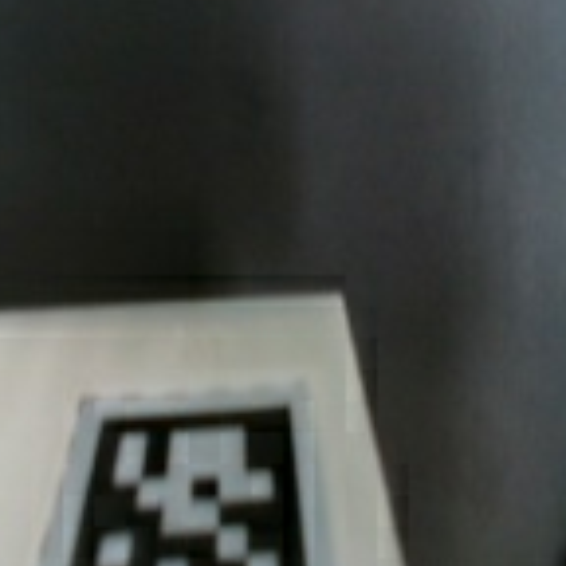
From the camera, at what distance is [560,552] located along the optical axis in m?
0.125

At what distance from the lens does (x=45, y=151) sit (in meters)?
0.101

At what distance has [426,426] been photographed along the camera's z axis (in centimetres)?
11.7

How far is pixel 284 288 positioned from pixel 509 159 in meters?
0.040

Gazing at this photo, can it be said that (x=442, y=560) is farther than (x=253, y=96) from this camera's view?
Yes

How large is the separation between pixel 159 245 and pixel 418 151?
0.148 ft

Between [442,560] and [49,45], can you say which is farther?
[442,560]

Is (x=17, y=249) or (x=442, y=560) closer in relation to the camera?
(x=17, y=249)

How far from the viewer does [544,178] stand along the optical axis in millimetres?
110

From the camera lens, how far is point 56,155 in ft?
0.332

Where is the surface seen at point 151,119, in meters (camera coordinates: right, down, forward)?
(-0.022, -0.015, 0.101)

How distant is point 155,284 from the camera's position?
0.107m

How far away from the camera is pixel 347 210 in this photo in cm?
10.8

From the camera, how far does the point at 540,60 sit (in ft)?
0.347

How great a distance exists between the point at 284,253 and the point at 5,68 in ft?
0.158

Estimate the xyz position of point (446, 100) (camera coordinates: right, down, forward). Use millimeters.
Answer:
(27, -17, 105)

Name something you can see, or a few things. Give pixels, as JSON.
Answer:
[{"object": "tag", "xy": [194, 516]}]
